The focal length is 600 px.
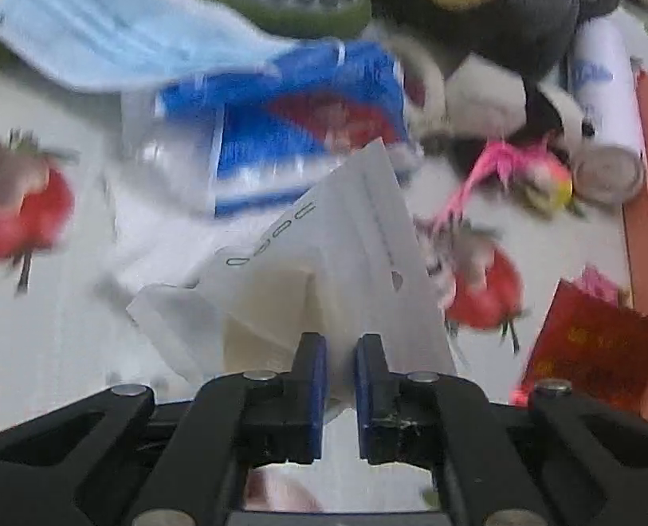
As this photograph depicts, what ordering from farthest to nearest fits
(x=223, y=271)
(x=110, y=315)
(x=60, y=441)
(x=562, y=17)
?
(x=562, y=17), (x=110, y=315), (x=223, y=271), (x=60, y=441)

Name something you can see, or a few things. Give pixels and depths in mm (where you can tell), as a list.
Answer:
- clear white plastic packet (343, 252)
- blue face mask (104, 21): 301 mm

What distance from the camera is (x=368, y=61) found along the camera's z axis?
0.971ft

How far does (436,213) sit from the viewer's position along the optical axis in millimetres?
349

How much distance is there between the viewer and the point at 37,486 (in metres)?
0.063

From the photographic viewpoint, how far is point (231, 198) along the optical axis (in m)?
0.274

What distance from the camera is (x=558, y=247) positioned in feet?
1.217

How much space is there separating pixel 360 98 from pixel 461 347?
0.461 feet

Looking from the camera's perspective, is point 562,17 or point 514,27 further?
point 562,17

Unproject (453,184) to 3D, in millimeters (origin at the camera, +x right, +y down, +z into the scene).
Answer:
(81, -49, 366)

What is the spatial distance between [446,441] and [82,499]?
49 mm

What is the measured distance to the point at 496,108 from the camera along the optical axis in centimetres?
34.9

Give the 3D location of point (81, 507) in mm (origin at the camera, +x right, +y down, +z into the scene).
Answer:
(-29, 30, 64)

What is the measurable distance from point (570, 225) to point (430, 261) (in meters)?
0.127

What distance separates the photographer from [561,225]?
0.384 m

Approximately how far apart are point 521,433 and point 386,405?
0.082ft

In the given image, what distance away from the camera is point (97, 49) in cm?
29.7

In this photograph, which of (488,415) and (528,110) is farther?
(528,110)
